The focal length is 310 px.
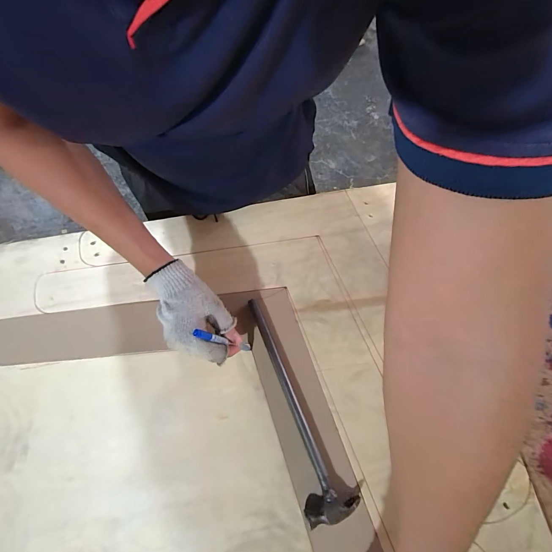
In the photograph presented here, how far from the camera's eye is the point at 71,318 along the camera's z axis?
0.493m

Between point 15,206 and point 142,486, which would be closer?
point 142,486

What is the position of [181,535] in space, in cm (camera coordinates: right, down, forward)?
(-11.9, 32.6, 39.2)

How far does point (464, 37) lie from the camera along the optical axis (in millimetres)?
124

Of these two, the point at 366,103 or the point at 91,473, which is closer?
the point at 91,473

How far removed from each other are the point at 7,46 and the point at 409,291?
26.7cm

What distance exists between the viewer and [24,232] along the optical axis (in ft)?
4.518

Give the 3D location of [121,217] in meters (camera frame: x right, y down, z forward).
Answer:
(-0.191, -0.073, 0.386)

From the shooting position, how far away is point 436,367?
0.184 m

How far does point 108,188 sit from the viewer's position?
14.96 inches

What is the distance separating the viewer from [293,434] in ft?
1.390

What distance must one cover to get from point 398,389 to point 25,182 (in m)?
0.417

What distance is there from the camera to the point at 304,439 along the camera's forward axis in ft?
1.367

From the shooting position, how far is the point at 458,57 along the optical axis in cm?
12.8

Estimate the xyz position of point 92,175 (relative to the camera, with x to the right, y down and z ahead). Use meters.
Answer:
(-0.216, -0.119, 0.368)

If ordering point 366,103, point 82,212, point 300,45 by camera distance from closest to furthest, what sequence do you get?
1. point 300,45
2. point 82,212
3. point 366,103

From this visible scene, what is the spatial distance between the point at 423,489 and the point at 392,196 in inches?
18.14

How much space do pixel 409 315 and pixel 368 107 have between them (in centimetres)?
174.3

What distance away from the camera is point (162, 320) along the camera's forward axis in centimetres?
40.1

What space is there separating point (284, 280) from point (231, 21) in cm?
36.2

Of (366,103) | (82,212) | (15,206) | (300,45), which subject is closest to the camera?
(300,45)

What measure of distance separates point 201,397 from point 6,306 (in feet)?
1.142

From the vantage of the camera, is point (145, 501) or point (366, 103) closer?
point (145, 501)
